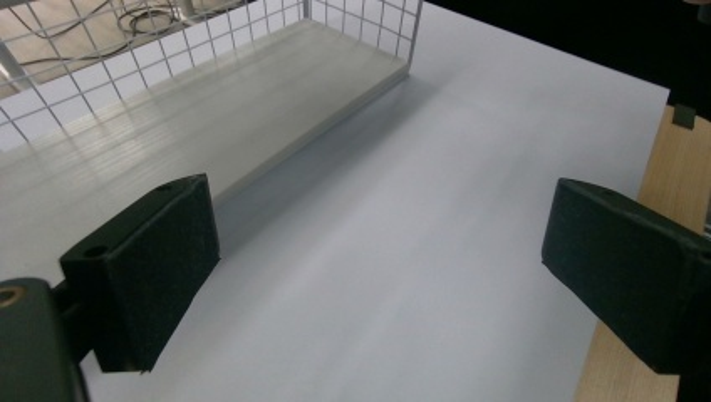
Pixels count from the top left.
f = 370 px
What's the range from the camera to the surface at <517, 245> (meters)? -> 0.266
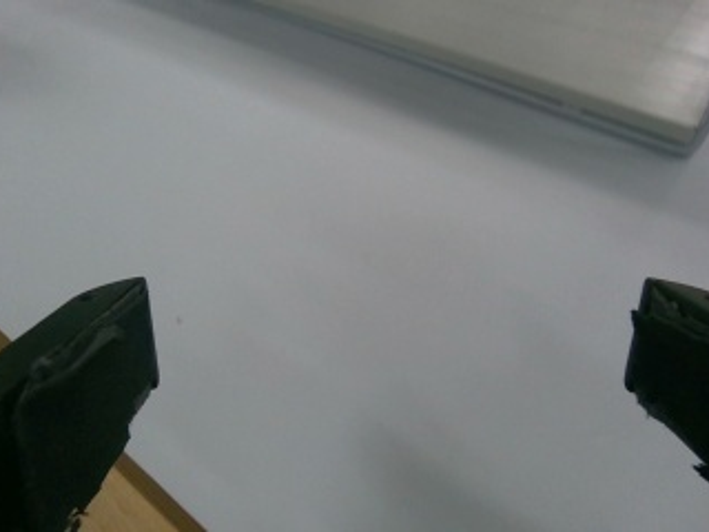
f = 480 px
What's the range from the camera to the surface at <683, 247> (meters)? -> 0.199
